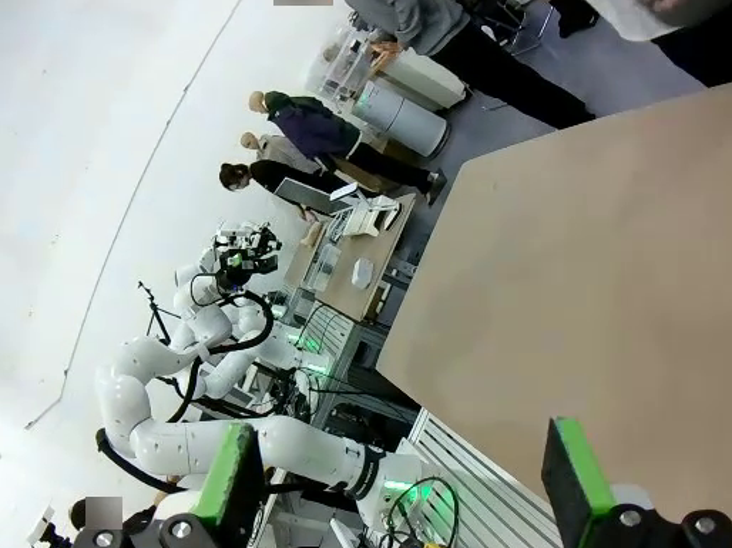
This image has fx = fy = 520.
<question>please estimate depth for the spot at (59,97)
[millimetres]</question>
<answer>approx. 3302 millimetres</answer>
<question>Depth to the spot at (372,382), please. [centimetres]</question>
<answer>approx. 236.5 centimetres</answer>
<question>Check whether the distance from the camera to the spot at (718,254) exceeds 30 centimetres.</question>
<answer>yes</answer>
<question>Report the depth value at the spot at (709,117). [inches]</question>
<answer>approx. 21.8 inches</answer>
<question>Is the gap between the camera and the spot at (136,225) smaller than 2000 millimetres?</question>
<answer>no</answer>
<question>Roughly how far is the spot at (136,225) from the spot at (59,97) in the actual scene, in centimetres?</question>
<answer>approx. 121.4 centimetres</answer>
